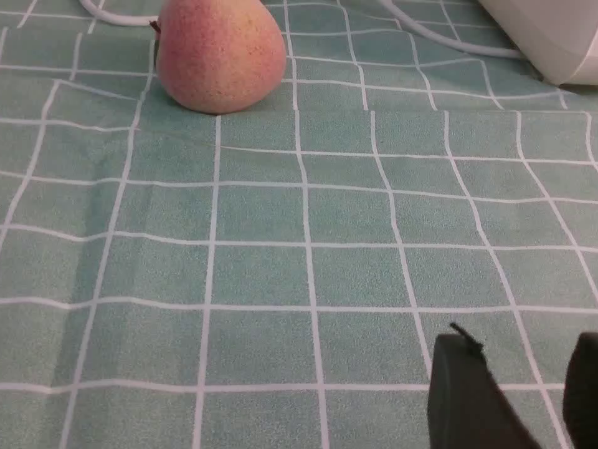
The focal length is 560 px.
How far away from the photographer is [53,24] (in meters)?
0.388

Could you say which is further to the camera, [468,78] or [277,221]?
[468,78]

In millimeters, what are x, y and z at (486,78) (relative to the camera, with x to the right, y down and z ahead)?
(136, -106, 409)

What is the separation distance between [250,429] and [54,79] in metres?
0.251

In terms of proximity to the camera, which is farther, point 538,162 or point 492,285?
point 538,162

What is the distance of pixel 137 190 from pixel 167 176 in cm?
1.7

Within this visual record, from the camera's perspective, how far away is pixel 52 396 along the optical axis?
20.9 centimetres

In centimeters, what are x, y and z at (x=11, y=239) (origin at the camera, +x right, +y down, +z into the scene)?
(-12.9, 0.7, 25.5)

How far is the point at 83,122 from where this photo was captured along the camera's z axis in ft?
1.035

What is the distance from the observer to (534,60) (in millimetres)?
411

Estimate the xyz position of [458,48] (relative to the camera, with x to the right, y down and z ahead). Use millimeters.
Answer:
(123, -135, 434)

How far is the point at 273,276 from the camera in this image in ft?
0.839

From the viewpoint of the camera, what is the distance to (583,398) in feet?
0.362

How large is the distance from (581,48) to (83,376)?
1.170 feet

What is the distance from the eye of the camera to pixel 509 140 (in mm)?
351

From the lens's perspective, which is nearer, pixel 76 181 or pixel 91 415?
pixel 91 415

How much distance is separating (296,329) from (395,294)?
0.051m

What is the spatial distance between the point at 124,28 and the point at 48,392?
27.1 centimetres

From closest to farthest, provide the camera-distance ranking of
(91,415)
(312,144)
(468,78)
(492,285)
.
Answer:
(91,415)
(492,285)
(312,144)
(468,78)

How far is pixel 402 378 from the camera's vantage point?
22.8cm

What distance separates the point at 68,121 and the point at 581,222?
0.942ft

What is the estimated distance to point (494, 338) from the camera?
246mm

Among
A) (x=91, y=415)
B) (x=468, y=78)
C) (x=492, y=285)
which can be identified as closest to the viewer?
(x=91, y=415)
